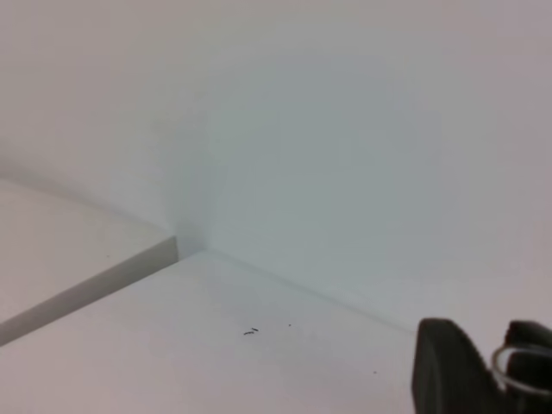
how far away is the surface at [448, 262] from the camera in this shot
39.8 cm
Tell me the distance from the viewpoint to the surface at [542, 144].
32.5 cm
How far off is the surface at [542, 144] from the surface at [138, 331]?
33.1 cm
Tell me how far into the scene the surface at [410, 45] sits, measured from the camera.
35.1 cm
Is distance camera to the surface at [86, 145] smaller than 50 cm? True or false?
false
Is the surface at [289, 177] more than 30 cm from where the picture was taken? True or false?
true
